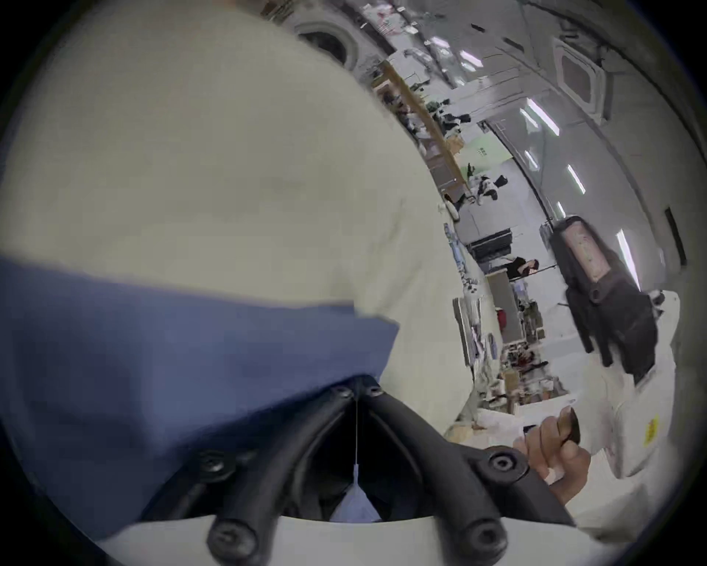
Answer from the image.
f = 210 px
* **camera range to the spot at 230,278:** 11 cm.
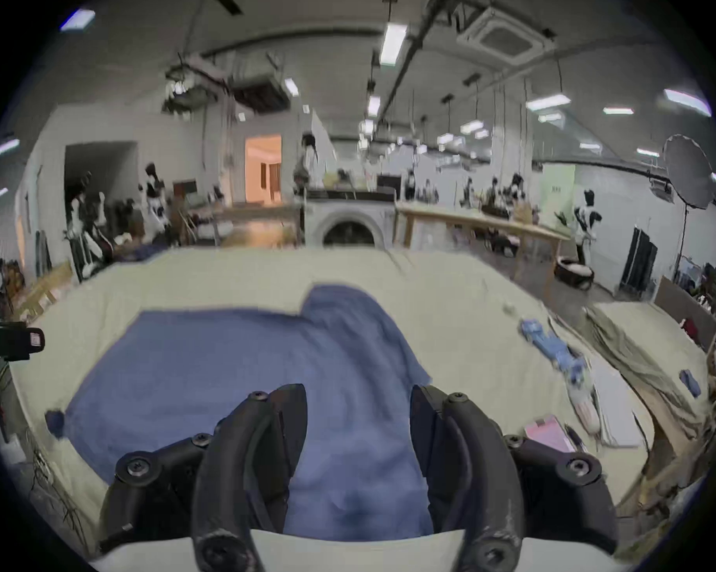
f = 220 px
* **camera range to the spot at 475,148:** 599 cm.
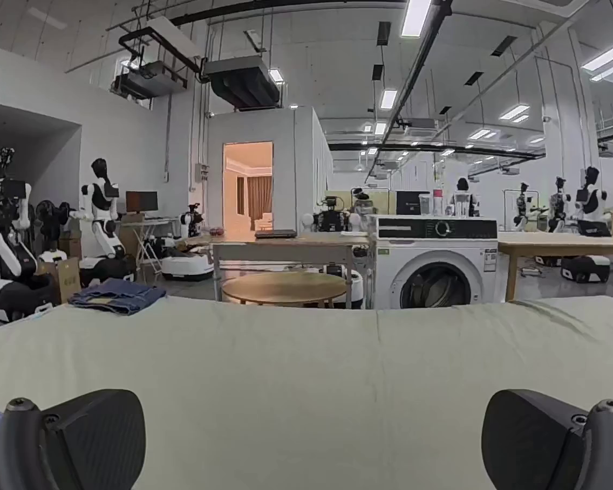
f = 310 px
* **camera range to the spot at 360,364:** 57 cm.
